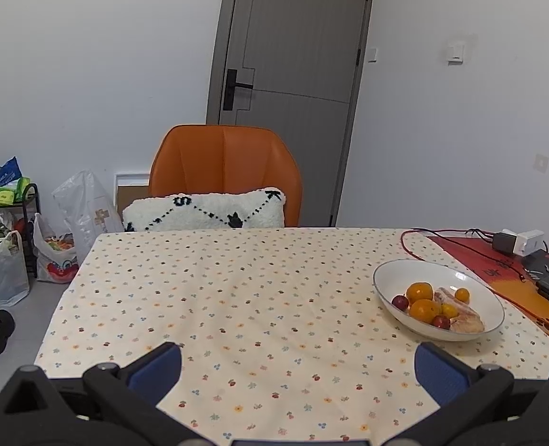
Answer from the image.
[request] What's the distance from my viewpoint to the point at (136, 277)? Use a full sentence.
[reply] Relative to the camera, the point at (136, 277) sits at a depth of 0.499 metres.
[request] The point at (499, 197) is how far from the camera? Use a full sentence.
[reply] The camera sees the point at (499, 197) at a depth of 1.091 metres.
[request] Guess how far the point at (223, 255) is from the lens. Use a full sentence.
[reply] The camera is separated from the point at (223, 255) by 0.602 metres.
[request] Check: the point at (51, 267) nearer than 2.3 metres to camera?
[reply] yes
[request] The point at (369, 124) is how far from the camera? Use a full sentence.
[reply] The distance from the camera to the point at (369, 124) is 1.978 metres.
[request] the depth at the point at (360, 361)? Use a full sentence.
[reply] The point at (360, 361) sits 0.375 metres from the camera.
